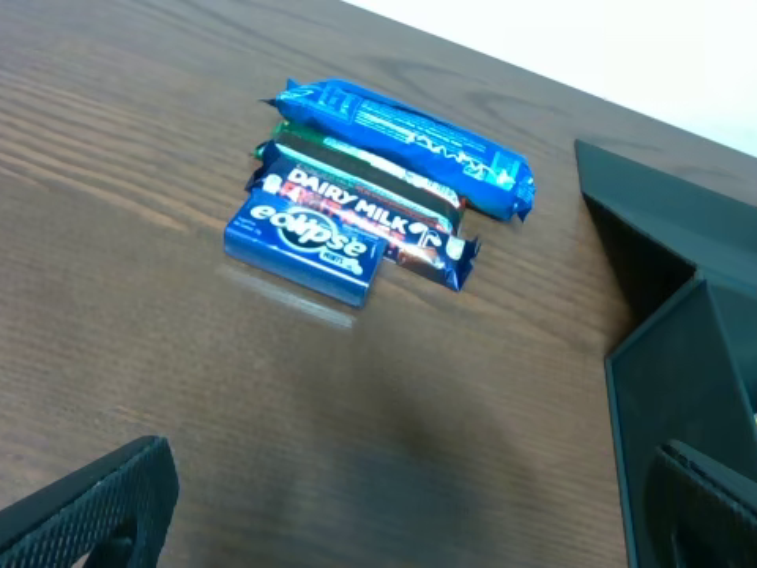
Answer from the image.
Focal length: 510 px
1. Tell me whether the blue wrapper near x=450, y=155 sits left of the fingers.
No
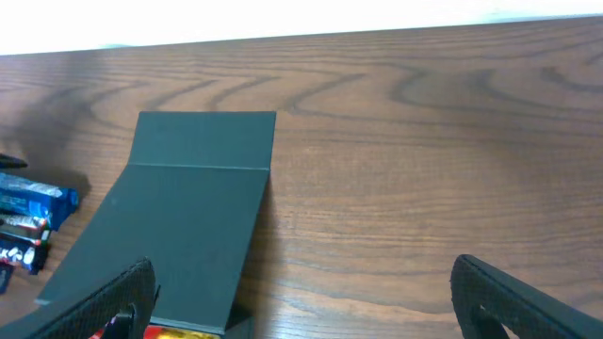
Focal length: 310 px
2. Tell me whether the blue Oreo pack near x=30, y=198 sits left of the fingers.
Yes
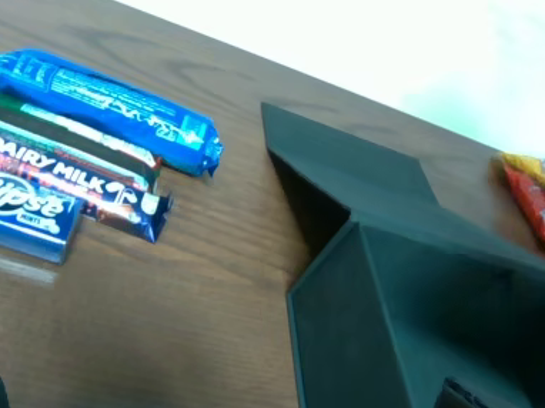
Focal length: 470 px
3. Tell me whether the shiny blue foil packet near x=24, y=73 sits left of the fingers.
Yes
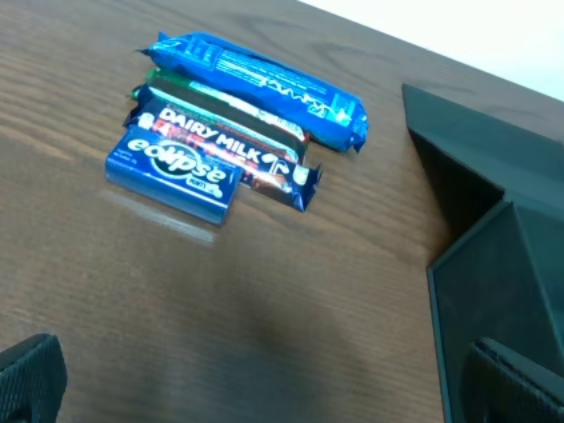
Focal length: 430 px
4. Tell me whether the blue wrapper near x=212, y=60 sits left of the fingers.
Yes
